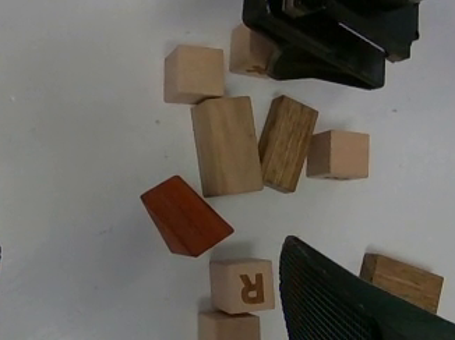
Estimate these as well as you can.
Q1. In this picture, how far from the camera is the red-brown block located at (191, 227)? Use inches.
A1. Somewhere near 12.7 inches.

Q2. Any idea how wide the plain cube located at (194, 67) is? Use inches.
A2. I'd say 1.4 inches.

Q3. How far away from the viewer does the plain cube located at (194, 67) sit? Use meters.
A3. I'd say 0.330 meters.

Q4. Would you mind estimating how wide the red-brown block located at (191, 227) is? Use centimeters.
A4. It's about 3.3 centimeters across.

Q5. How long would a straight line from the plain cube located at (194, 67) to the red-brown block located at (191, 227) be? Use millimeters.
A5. About 96 millimeters apart.

